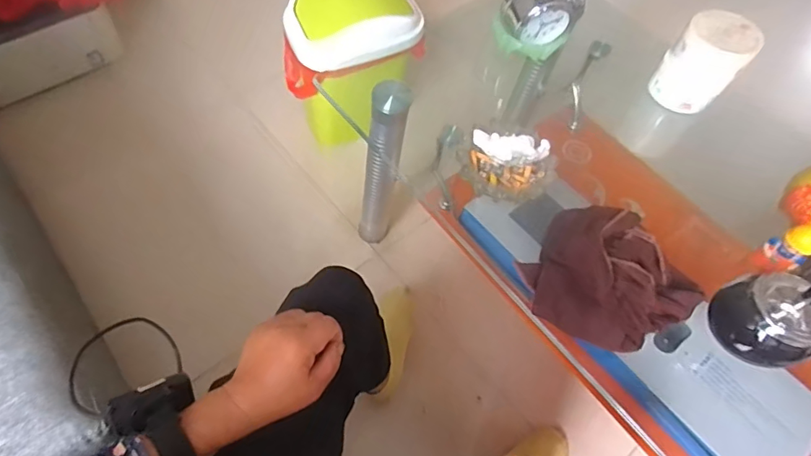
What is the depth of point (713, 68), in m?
0.71
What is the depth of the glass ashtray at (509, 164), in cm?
66.3
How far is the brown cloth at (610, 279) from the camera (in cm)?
58.0
